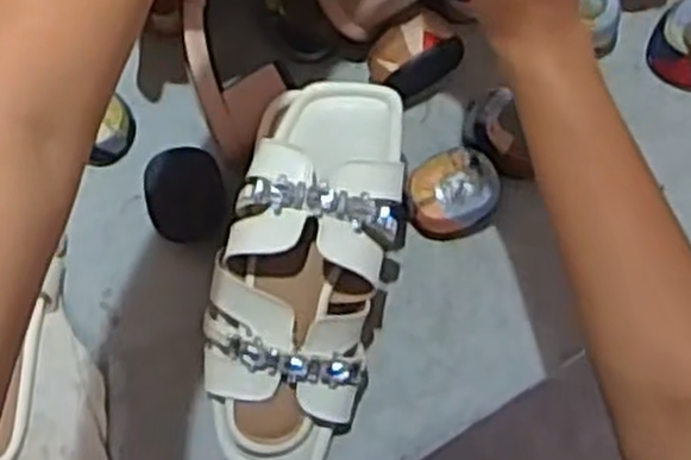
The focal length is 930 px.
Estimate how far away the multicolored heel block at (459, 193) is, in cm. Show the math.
Opposite edges: (407, 193), (500, 193)
True size: about 6.2 cm
Apparent size = 500 - 407 = 93 px
Distance = focal length * true size / apparent size = 930 * 6.2 / 93 = 62.0 cm
